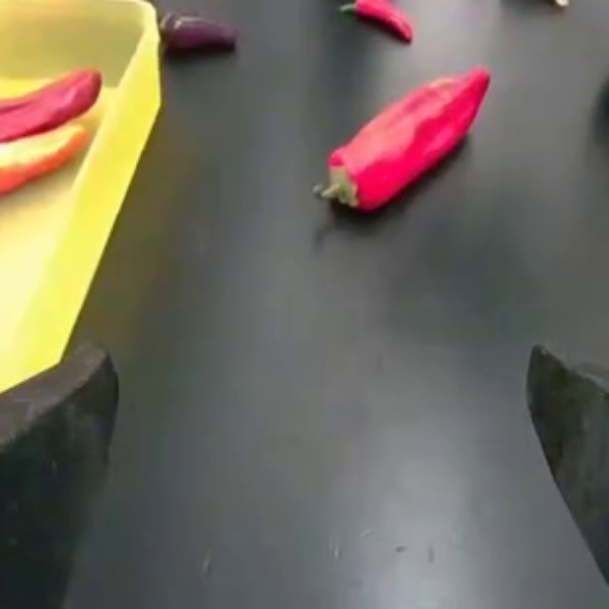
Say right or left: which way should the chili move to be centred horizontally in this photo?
left
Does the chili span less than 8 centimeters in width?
yes
